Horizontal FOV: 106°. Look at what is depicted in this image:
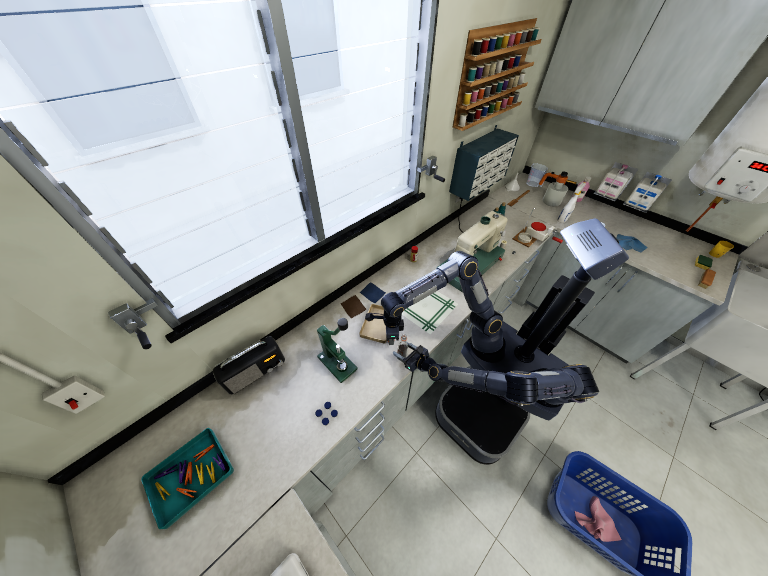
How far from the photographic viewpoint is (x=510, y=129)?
77.44 inches

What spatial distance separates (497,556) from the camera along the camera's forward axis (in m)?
1.547

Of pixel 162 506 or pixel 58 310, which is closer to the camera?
pixel 58 310

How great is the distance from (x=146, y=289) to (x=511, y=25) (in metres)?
1.900

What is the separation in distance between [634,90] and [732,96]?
0.508 metres

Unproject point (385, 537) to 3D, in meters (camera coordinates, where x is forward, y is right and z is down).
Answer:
(1.596, 0.008, 1.382)

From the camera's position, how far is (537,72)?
71.05 inches

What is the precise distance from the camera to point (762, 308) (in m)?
1.807

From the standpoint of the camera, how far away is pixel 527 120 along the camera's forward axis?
2.076 metres

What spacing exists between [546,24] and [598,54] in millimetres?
339

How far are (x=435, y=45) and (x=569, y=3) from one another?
3.895ft

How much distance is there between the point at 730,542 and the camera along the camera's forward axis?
1.590 metres

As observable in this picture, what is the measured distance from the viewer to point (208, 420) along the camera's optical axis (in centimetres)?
116.4

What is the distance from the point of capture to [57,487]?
100.0cm

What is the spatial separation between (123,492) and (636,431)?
2812mm

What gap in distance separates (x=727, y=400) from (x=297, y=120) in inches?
130.71

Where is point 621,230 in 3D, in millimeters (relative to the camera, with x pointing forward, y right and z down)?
(2005, 1653, -400)

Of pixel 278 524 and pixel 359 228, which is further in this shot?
pixel 359 228

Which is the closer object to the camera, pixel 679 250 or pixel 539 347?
pixel 539 347

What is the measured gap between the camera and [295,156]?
1023mm

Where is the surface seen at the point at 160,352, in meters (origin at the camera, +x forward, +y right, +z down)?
(1.021, -0.792, 0.228)

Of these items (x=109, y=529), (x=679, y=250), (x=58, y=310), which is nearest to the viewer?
(x=58, y=310)

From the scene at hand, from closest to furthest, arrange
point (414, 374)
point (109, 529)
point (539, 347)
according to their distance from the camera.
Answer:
point (109, 529)
point (539, 347)
point (414, 374)
